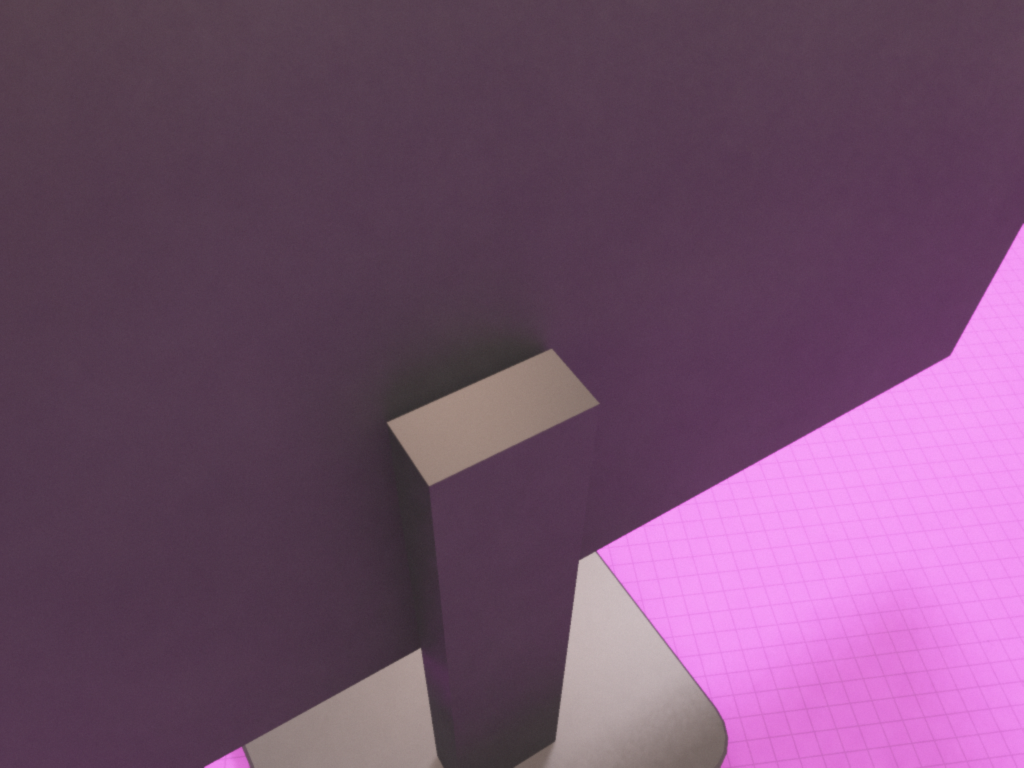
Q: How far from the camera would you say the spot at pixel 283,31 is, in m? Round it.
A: 0.16
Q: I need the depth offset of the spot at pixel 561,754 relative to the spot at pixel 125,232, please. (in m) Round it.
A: 0.29
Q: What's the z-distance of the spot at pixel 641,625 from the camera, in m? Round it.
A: 0.51
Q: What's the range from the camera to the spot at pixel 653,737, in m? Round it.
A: 0.47
